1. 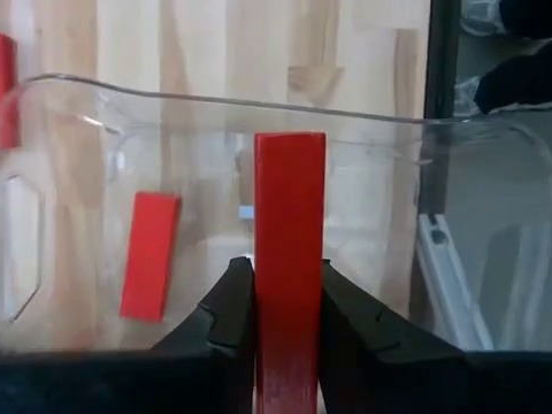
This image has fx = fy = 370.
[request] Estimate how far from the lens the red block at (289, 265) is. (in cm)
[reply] About 8.4 centimetres.
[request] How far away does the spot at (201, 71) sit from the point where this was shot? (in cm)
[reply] About 25.9 centimetres.
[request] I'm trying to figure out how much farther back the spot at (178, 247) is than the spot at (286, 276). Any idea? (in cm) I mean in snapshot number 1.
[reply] About 18.8 centimetres.
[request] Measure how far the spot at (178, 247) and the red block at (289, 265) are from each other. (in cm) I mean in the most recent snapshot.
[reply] About 20.3 centimetres.
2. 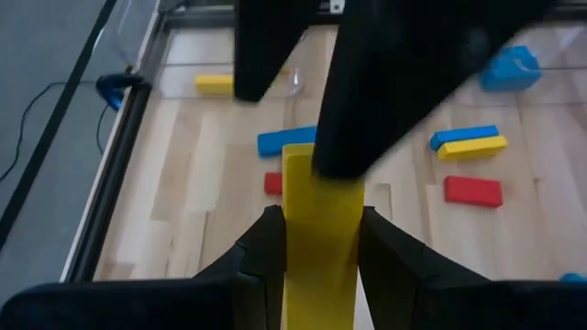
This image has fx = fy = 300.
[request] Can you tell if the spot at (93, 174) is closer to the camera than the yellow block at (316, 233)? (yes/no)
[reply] No.
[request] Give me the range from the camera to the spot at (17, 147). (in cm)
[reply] About 149.1 centimetres.
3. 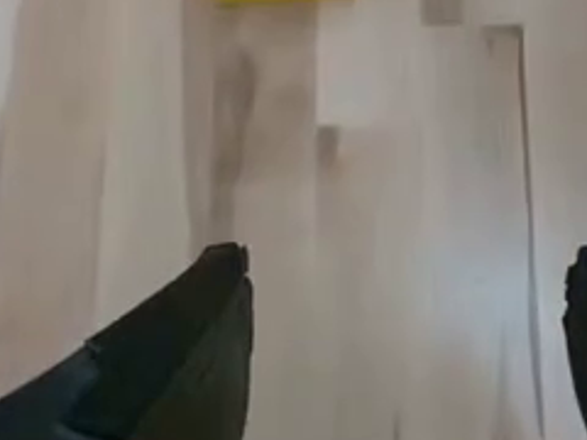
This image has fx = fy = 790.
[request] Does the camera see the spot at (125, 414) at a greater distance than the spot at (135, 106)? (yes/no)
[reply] No.
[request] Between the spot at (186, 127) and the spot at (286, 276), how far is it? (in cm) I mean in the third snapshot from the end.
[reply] About 20.4 centimetres.
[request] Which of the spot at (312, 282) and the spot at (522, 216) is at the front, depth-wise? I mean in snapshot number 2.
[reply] The spot at (312, 282).
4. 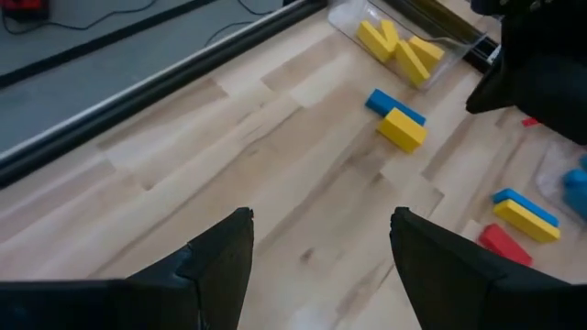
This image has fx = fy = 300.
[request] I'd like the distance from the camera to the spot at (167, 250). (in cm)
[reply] About 31.4 centimetres.
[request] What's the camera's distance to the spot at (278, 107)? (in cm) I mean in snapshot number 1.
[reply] About 26.6 centimetres.
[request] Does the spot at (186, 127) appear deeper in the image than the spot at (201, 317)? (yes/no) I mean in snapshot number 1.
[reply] Yes.
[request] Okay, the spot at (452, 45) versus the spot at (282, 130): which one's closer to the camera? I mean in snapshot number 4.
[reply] The spot at (282, 130).
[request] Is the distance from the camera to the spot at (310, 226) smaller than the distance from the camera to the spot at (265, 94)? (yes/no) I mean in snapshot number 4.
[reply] Yes.
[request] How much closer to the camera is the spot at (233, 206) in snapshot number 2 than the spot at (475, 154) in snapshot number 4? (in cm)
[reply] 7.1 centimetres.
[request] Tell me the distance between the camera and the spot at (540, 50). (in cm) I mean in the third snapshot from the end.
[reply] About 44.1 centimetres.
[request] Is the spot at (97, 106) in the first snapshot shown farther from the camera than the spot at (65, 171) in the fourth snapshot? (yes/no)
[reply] No.
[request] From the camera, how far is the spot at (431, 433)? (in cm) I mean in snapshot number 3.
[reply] About 30.9 centimetres.
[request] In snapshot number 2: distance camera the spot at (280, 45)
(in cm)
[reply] About 13.2 centimetres.
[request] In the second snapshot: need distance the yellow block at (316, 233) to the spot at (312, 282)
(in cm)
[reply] About 1.8 centimetres.
